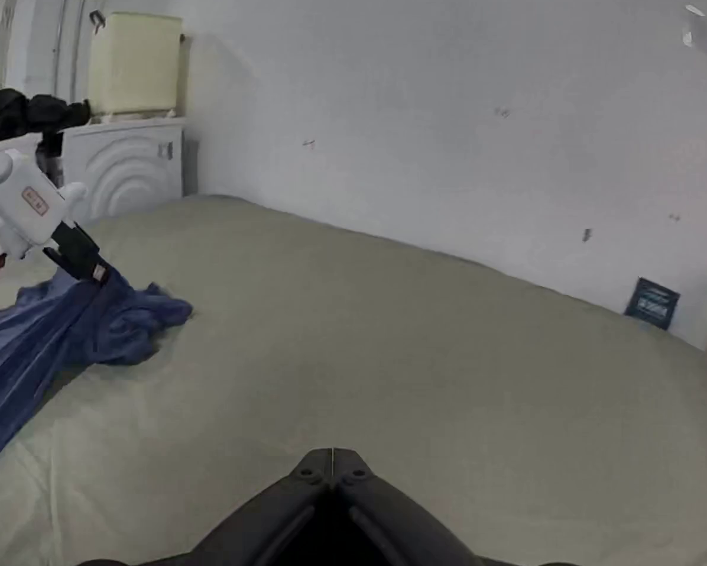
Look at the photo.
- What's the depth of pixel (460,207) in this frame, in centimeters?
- It's about 102.2cm away.
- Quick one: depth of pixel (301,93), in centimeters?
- It's roughly 112.1cm from the lens.
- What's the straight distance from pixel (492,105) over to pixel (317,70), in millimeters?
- I get 620mm.
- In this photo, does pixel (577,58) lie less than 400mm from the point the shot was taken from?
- No
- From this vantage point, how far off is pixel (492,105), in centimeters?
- Maybe 87.5cm.
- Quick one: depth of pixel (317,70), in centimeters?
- It's about 106.4cm away.
